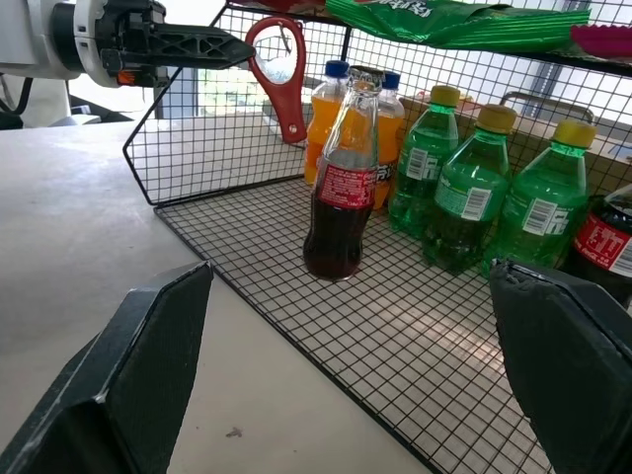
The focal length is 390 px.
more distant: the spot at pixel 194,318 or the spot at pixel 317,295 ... The spot at pixel 317,295.
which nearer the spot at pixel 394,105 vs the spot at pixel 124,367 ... The spot at pixel 124,367.
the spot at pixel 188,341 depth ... 84 mm.
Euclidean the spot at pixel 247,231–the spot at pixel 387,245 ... 150 mm.
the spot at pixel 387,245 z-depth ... 421 mm.
